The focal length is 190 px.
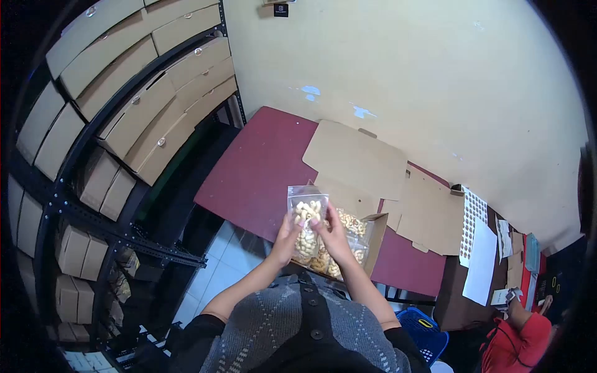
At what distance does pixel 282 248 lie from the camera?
0.375 meters

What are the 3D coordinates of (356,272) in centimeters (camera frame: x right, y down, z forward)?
(12.0, 18.1, 37.7)

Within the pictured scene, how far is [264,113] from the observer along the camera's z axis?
988 mm

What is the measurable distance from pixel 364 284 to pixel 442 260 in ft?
2.040

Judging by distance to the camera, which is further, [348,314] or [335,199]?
[335,199]

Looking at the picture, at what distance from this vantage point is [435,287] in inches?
23.73

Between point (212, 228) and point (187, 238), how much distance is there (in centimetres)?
22.6

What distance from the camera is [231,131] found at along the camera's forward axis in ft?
4.471

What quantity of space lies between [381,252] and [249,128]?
864 millimetres

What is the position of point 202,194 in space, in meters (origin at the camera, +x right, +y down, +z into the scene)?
(-0.426, 0.024, 0.738)

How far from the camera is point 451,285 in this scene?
0.600 m

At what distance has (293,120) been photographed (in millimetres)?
984

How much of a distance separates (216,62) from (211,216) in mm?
1069

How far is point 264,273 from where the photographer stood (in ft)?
1.259

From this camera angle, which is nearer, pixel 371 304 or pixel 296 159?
pixel 371 304

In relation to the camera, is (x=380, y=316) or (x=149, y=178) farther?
(x=149, y=178)

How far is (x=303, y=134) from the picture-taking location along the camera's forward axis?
917 millimetres

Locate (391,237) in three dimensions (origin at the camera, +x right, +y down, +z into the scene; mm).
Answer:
(381, 204, 728)

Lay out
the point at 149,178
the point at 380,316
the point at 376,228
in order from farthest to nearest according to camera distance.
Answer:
the point at 376,228, the point at 149,178, the point at 380,316

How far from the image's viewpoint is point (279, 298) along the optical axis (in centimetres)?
28.9

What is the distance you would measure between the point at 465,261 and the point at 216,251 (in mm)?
1659

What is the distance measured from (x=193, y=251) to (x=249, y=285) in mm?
1129

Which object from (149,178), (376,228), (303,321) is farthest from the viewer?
(376,228)
